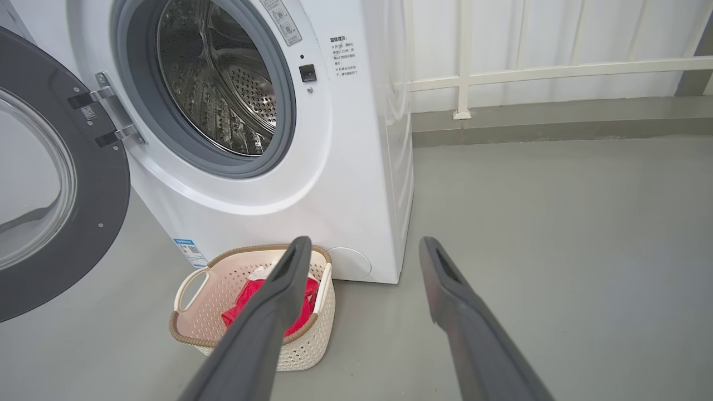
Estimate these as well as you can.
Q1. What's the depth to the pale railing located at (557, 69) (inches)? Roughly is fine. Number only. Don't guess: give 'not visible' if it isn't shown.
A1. 44

